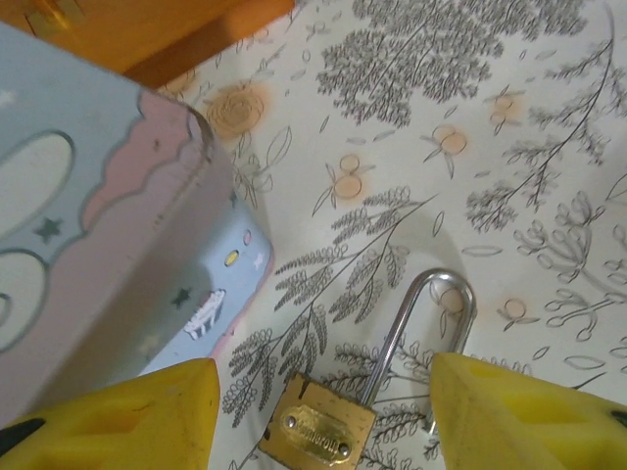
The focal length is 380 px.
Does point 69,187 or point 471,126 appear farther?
point 471,126

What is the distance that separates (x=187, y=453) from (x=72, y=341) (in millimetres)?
31

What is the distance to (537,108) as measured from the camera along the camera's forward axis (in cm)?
16.0

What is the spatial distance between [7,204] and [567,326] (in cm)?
16.3

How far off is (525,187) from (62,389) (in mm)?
158

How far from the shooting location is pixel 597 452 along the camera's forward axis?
5.9 centimetres

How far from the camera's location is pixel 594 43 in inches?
6.65

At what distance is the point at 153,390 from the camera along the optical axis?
0.246 ft

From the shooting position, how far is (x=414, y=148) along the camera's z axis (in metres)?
0.160

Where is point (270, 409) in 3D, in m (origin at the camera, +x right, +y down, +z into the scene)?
(-0.016, 0.059, 0.130)

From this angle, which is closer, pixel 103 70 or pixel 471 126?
pixel 103 70

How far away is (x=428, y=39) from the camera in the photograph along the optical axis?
7.13 inches

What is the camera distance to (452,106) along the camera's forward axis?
16.6 centimetres

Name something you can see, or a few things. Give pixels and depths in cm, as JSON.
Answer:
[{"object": "padlock", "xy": [318, 428], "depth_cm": 11.4}, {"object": "long silver shackle", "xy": [393, 338], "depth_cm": 13.3}]

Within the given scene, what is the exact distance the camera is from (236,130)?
17.4 centimetres

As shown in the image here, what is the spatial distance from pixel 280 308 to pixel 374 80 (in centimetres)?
11.2

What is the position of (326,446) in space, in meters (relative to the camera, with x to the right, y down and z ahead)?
(0.003, 0.063, 0.113)

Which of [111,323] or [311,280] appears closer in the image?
[111,323]
